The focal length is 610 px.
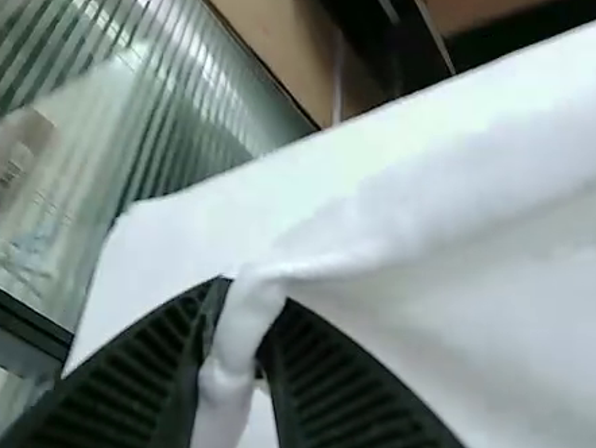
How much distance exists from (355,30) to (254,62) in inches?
24.01

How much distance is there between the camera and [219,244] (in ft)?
2.085

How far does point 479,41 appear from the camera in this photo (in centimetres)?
114.3

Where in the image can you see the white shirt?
(486, 208)

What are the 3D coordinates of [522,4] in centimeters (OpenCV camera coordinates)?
(48.0, -46.9, 131.2)

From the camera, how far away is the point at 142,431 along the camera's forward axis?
0.288ft

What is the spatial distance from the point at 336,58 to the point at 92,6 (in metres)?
0.767

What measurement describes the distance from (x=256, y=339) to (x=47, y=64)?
2.761 feet

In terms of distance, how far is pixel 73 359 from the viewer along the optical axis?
0.661 metres

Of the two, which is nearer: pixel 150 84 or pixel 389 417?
pixel 389 417

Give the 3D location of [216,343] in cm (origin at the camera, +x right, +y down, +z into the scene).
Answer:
(-1.6, 2.3, 11.8)

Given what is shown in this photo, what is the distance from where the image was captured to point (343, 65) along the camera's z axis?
1.608 m

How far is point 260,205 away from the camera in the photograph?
63.6 cm

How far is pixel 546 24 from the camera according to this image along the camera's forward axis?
112.1 centimetres

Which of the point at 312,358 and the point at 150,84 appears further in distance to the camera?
the point at 150,84

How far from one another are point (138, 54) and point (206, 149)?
20.2 centimetres

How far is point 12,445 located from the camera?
0.081 metres

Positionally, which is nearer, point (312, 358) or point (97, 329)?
point (312, 358)
